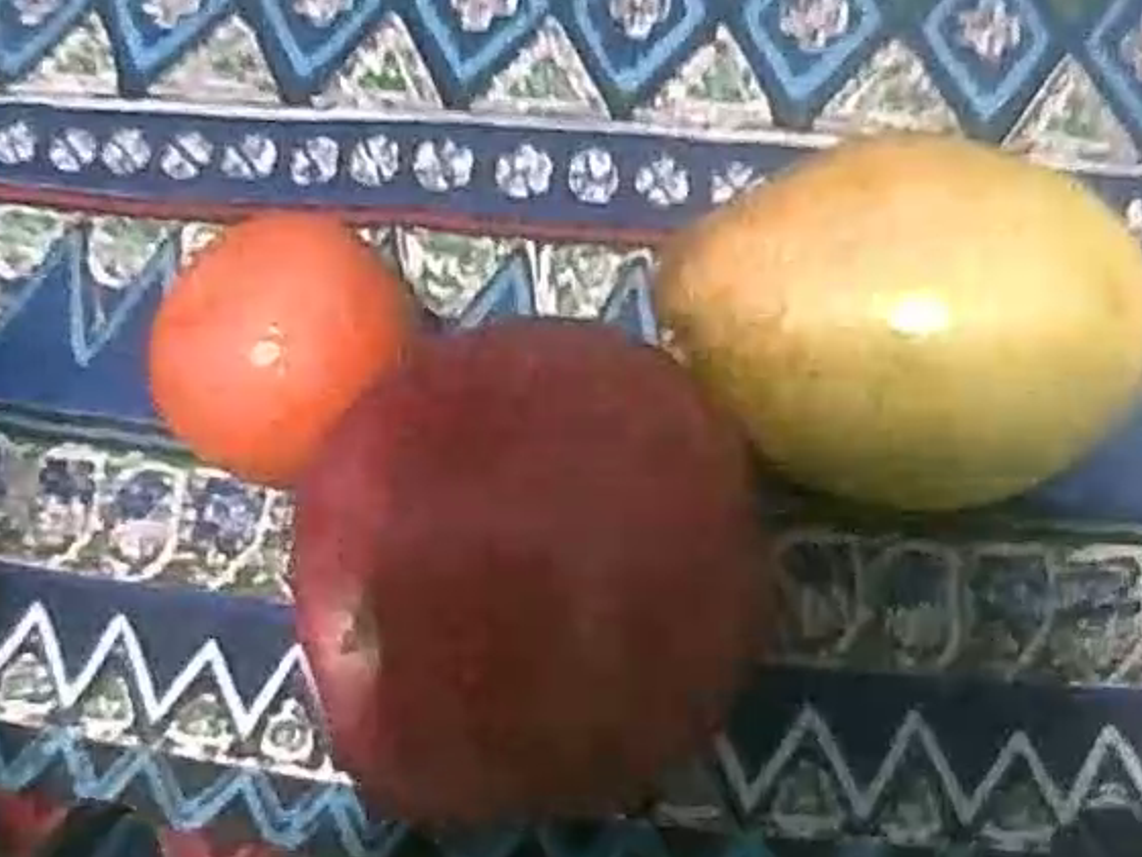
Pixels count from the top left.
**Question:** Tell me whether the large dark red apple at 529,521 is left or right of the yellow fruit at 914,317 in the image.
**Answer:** Left.

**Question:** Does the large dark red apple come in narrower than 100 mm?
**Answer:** Yes.

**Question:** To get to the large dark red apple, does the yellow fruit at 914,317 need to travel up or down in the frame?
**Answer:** Down.

